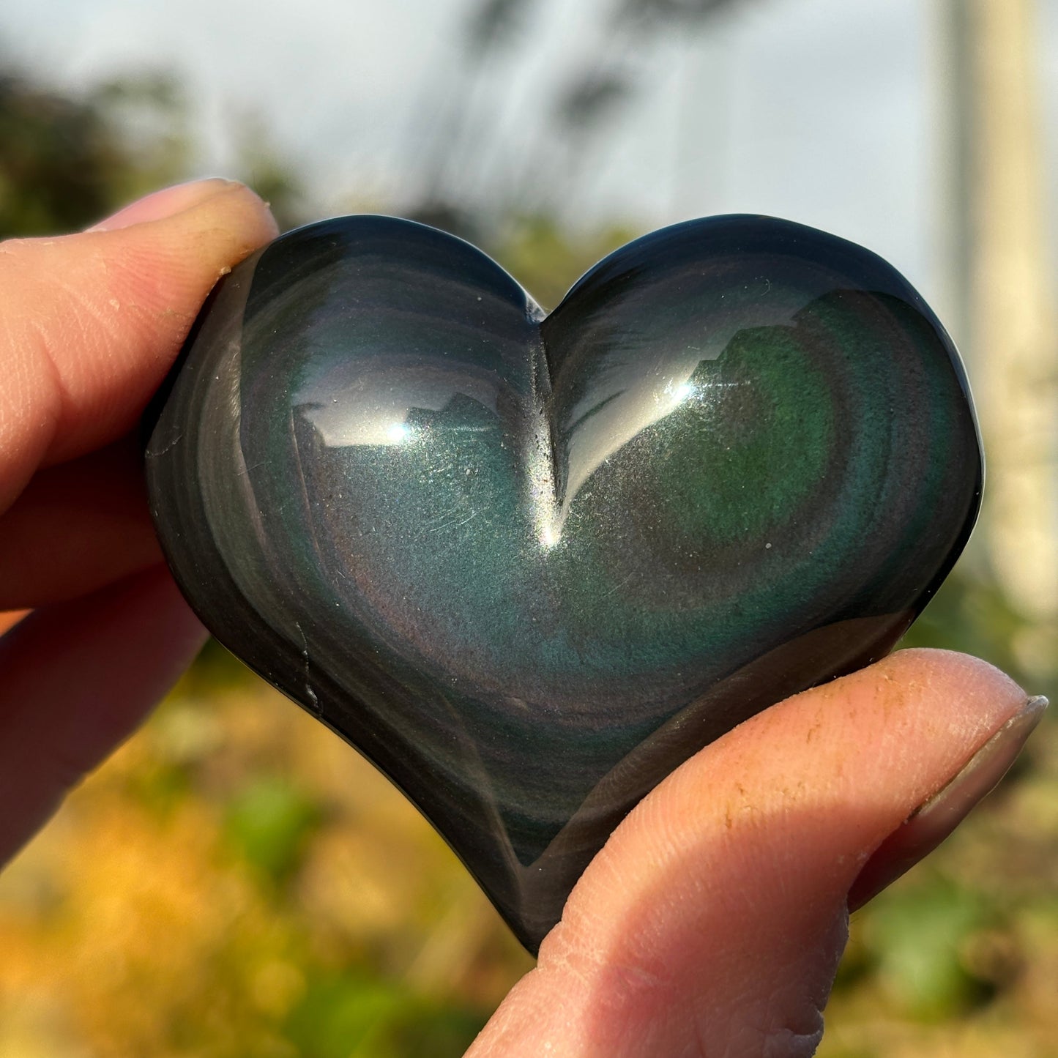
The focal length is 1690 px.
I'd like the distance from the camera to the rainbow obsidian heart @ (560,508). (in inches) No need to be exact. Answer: 4 in
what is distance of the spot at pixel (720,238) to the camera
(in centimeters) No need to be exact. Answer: 11 cm
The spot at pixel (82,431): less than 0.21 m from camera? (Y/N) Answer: Y
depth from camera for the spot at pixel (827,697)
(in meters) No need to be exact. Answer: 0.11 m
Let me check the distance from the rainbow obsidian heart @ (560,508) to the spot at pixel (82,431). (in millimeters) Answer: 34 mm
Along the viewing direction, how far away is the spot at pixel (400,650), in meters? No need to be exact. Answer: 0.11 m
